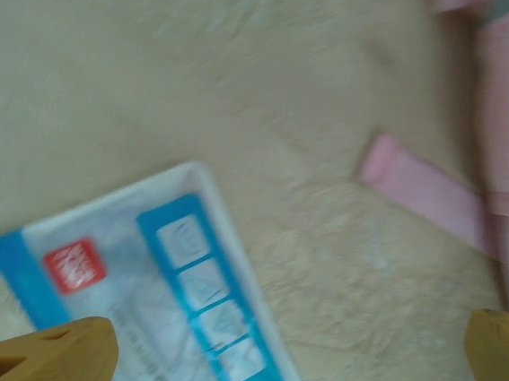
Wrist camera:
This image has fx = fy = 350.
### Would a 4 centimeters advance of the TCP along its approach vector fall short of the loose pink strap at x=422, y=190? (Y/N)
Y

### The loose pink strap at x=422, y=190: left or right of the hand?
right

